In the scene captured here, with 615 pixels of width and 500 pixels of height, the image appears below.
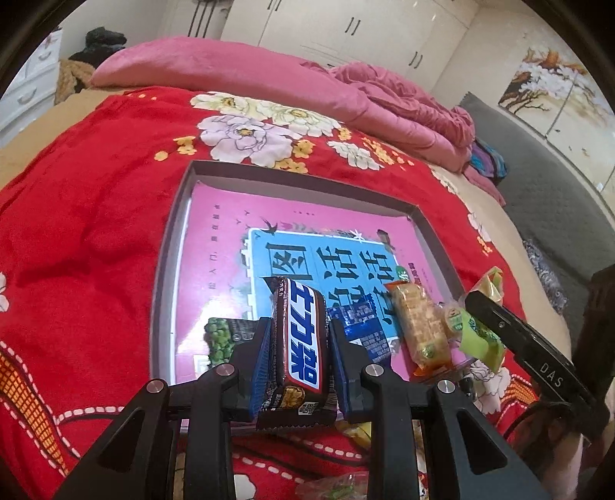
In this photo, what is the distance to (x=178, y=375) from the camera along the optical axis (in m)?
0.12

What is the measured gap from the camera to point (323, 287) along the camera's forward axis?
0.20 m

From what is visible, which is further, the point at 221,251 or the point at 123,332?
the point at 221,251

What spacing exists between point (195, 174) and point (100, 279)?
0.14m

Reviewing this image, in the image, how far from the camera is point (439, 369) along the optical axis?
0.17m

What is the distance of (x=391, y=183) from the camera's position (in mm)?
362

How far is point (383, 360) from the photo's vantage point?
0.505 ft

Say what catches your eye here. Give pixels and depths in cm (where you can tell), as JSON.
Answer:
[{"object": "cracker pack", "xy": [421, 327], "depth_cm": 18.7}, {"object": "grey headboard", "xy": [538, 162]}, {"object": "green pea packet", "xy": [221, 340], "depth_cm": 13.1}, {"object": "shallow grey box", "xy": [175, 215], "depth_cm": 16.7}]

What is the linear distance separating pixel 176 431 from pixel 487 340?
201 millimetres

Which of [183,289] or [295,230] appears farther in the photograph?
[295,230]

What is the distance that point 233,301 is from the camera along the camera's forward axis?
0.552 ft

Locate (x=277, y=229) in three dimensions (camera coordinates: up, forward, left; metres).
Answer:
(0.033, 0.226, 0.025)

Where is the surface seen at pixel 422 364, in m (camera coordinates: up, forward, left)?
(-0.085, 0.170, -0.101)

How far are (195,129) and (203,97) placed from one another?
165mm

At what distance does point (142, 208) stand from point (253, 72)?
465 mm

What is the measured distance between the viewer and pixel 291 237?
0.741ft

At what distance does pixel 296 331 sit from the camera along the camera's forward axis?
0.333 ft
